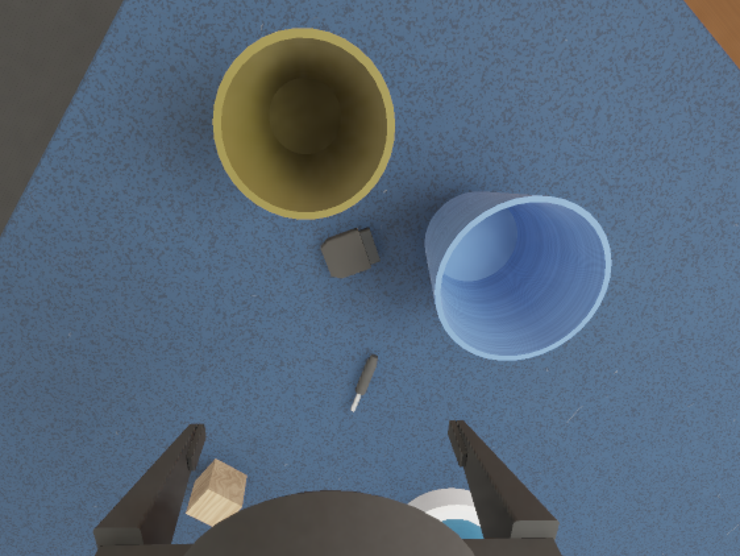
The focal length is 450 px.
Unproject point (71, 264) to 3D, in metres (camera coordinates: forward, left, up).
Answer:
(0.280, 0.194, 0.009)

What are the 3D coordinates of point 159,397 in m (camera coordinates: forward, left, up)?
(0.326, 0.157, -0.089)

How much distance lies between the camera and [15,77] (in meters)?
0.990

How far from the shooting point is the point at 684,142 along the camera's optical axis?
305mm

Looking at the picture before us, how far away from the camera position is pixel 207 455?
35.1 centimetres

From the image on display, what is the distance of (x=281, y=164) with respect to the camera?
234mm

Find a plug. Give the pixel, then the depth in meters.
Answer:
[365,380], 0.333 meters

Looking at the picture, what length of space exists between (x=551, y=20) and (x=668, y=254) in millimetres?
181

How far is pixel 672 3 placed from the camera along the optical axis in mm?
272

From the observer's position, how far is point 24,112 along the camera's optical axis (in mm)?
1020

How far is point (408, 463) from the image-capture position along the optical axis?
0.380 metres

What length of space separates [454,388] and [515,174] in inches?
6.47

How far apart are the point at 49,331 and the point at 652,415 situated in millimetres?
469

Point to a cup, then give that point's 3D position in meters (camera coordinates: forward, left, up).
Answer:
(303, 123), at (0.264, 0.040, 0.090)

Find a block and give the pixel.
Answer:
[216,493]

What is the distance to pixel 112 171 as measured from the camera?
0.861 feet
